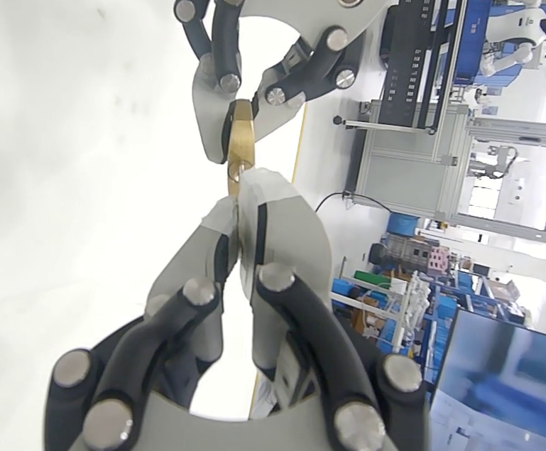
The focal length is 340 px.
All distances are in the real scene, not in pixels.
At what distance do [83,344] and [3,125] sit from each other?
0.20 m

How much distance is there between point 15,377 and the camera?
233mm

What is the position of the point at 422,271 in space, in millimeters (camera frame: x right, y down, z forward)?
(2407, 755, 5919)

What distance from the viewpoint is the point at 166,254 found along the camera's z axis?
34.8 cm

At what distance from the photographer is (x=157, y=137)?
11.58 inches

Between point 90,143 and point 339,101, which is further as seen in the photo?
point 339,101

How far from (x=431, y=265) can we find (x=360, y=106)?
3.60m

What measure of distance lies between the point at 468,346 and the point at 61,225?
2.22 metres

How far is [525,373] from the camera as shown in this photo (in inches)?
74.14

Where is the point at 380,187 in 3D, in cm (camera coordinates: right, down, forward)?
(100.9, -34.5, 332.9)

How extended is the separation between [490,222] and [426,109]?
107.3 cm

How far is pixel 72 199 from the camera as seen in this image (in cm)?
23.7

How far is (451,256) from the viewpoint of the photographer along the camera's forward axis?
6312mm

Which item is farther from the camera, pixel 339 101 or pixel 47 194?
pixel 339 101

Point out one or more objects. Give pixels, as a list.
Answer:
- lock (241,149)

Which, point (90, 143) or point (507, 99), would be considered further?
point (507, 99)

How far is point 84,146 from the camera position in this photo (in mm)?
234

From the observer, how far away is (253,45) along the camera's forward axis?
383 mm
